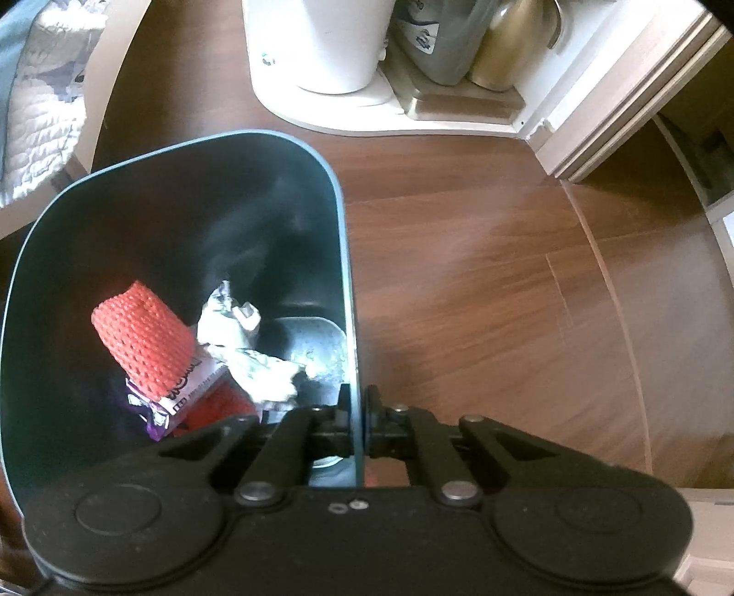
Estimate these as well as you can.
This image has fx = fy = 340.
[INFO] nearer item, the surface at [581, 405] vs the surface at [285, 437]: The surface at [285, 437].
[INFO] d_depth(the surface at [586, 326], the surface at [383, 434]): 41.5 cm.
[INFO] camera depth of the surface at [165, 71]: 50.3 cm.
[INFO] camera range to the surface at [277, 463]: 6.5 cm.
